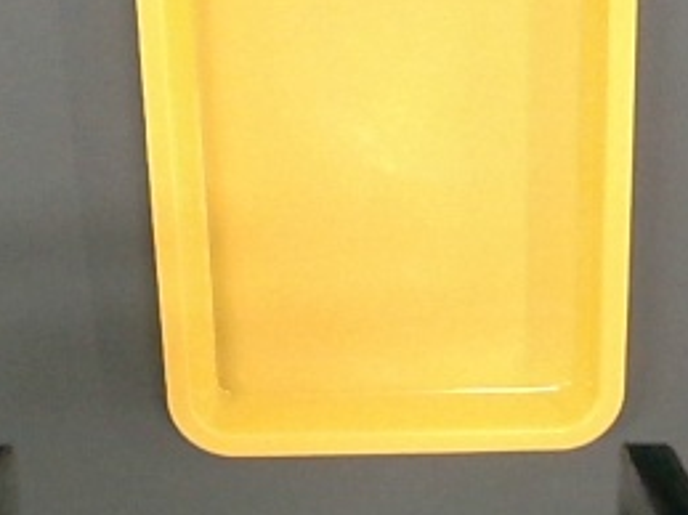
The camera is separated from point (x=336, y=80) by 57.3 cm.
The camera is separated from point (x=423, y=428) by 62.6 cm.
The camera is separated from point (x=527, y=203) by 59.5 cm.
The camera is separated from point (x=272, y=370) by 63.7 cm.
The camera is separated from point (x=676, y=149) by 58.1 cm.
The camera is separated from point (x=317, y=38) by 56.5 cm.
